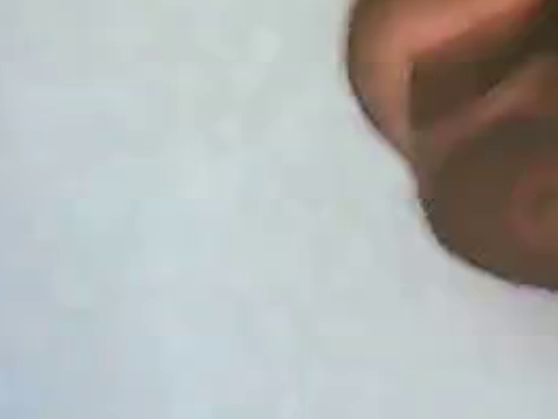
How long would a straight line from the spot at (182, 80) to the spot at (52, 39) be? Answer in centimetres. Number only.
1.8
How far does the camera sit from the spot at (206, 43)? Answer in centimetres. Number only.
13.0
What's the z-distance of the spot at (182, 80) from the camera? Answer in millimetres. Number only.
133
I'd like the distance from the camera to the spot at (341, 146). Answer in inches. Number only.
5.5
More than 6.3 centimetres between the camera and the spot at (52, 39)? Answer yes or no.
Yes
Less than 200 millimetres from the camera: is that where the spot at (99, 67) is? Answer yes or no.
Yes
